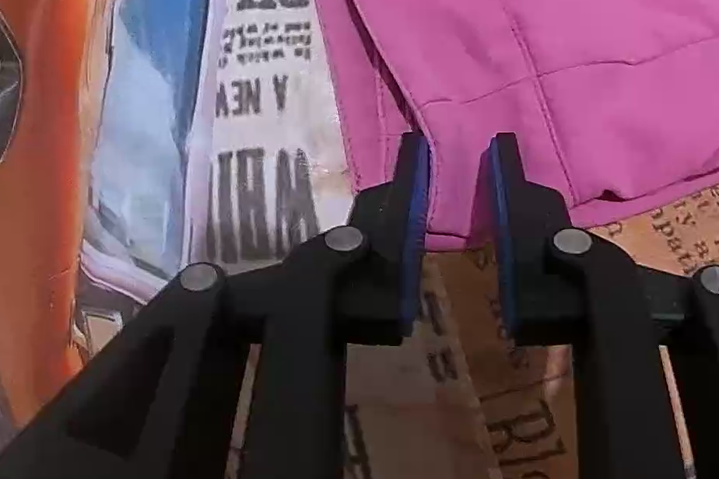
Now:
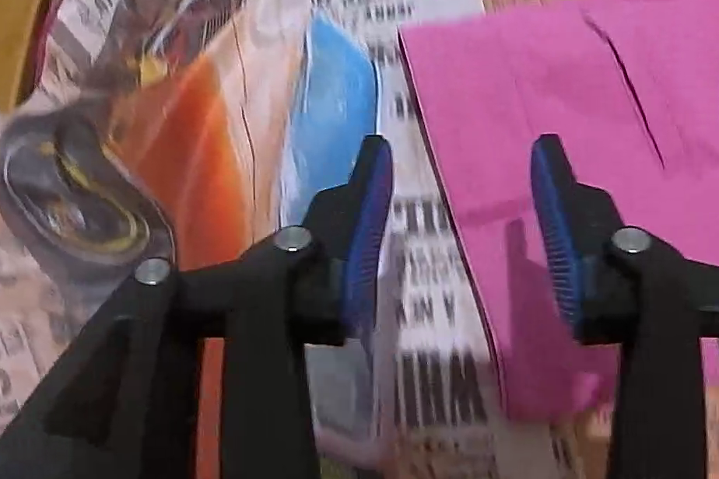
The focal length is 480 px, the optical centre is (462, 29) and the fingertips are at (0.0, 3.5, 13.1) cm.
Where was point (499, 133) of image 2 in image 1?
out of view
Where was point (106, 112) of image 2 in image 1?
out of view
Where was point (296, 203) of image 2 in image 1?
out of view
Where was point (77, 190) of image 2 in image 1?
out of view
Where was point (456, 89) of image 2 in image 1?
out of view
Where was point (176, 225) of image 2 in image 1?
[26, 51]
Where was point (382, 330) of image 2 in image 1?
[199, 125]
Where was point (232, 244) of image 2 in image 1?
[75, 58]
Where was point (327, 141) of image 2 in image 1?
out of view
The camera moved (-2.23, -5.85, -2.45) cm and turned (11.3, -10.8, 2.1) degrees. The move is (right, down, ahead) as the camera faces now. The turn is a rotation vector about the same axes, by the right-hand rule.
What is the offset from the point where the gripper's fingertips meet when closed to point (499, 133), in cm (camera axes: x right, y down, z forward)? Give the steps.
Match in image 1: out of view, so can't triangulate
Depth by eye ≈ 20.4 cm
Right of the camera = (x - centre x) * depth / focal length = (499 - 462) * 20.4 / 480 = 1.6 cm
Down from the camera = (y - centre y) * depth / focal length = (133 - 29) * 20.4 / 480 = 4.4 cm
From the fingertips = (right, down, depth) - fingertips = (1.6, 4.4, 20.4) - (0.0, 3.5, 13.1) = (1.6, 0.9, 7.3) cm
Is that point where the fingertips would close? no
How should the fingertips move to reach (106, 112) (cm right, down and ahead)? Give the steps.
Match in image 1: out of view, so can't triangulate
Depth by eye ≈ 24.9 cm
Right of the camera ≈ -23.5 cm
Down from the camera ≈ 5.5 cm
From the fingertips = (right, down, depth) - fingertips = (-23.5, 5.5, 24.9) - (0.0, 3.5, 13.1) = (-23.5, 2.0, 11.8) cm
Is that point where the fingertips would close? no
